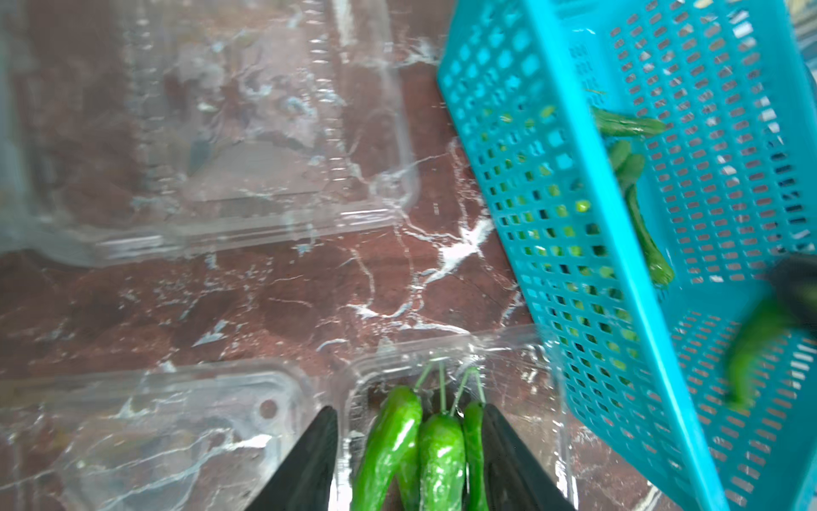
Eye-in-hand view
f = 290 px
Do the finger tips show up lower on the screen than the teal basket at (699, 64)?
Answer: Yes.
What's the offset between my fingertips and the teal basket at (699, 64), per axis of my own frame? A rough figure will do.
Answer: Right 25 centimetres, then up 11 centimetres, then forward 22 centimetres.
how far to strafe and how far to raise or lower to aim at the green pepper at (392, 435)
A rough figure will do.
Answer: Left 1 centimetre, then down 6 centimetres.
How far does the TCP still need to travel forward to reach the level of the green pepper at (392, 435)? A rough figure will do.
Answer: 3 centimetres.
